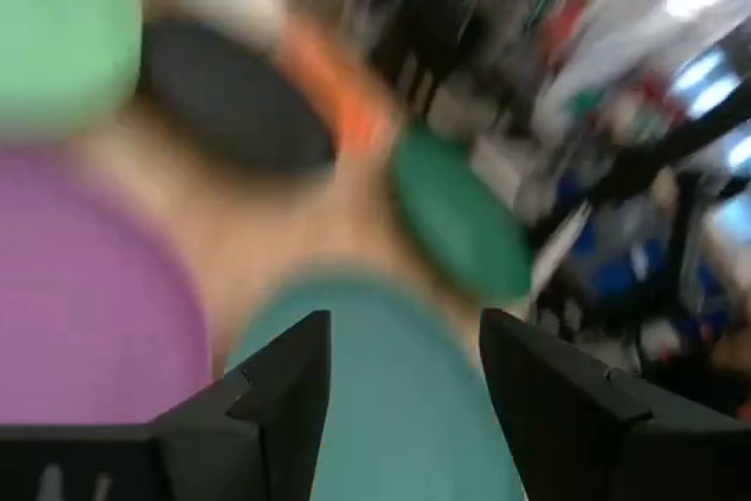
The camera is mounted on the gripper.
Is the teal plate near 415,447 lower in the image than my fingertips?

yes

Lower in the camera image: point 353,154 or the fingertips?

the fingertips

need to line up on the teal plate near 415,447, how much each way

0.029 metres to the right; 0.190 metres down

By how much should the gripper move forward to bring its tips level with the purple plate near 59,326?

approx. 0.094 metres

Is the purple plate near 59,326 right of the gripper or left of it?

left

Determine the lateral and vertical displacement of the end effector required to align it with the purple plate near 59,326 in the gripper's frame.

0.157 metres to the left; 0.051 metres down

